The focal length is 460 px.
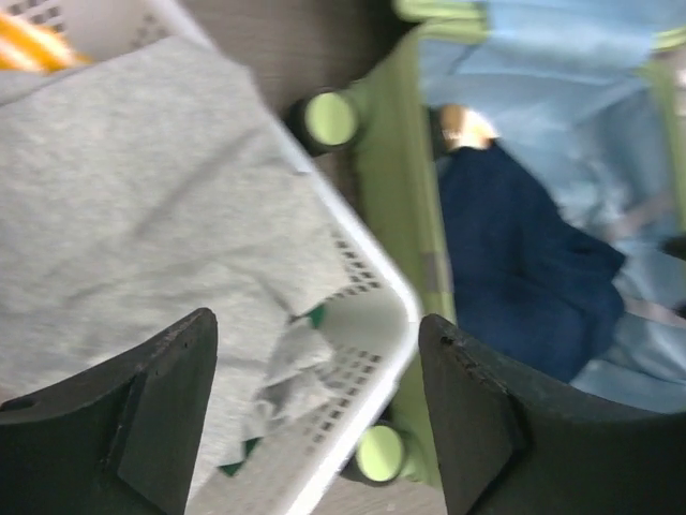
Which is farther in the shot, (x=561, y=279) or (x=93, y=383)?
(x=561, y=279)

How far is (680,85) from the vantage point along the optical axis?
23.43 inches

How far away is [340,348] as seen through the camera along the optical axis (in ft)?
1.251

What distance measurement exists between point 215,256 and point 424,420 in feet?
0.767

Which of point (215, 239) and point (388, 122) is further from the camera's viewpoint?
point (388, 122)

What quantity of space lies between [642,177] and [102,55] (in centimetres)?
61.6

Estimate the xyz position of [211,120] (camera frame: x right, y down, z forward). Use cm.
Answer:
(-7.5, -7.8, 26.1)

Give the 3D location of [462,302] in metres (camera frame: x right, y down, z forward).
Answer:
(0.121, 0.045, 0.477)

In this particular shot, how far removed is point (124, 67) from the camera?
222 mm

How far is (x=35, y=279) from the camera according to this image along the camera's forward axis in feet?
0.689

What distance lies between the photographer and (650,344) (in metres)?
0.599

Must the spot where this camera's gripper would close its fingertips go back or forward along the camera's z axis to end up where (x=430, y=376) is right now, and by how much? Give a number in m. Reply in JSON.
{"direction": "back", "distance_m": 0.021}

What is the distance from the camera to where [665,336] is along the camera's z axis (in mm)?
590

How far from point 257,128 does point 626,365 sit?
59.1 centimetres

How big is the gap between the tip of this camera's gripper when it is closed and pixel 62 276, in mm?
144

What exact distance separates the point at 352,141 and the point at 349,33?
0.145 metres

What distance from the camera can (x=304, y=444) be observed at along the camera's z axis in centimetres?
32.3

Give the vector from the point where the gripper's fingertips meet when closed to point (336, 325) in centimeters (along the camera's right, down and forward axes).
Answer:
(0.2, 4.0, 25.4)

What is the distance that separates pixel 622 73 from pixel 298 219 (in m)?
0.465

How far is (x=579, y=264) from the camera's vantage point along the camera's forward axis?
0.570m

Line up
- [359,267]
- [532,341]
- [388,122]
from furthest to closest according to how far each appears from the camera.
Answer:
[532,341] → [388,122] → [359,267]

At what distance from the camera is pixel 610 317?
575mm

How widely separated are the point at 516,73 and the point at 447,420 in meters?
0.481

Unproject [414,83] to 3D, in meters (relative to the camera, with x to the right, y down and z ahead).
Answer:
(0.055, -0.134, 0.360)

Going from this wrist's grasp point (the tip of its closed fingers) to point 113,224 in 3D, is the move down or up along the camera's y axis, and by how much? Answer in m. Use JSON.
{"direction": "up", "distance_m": 0.035}

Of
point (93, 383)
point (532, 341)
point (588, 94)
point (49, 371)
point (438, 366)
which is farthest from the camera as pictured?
point (588, 94)

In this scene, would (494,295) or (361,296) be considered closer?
(361,296)
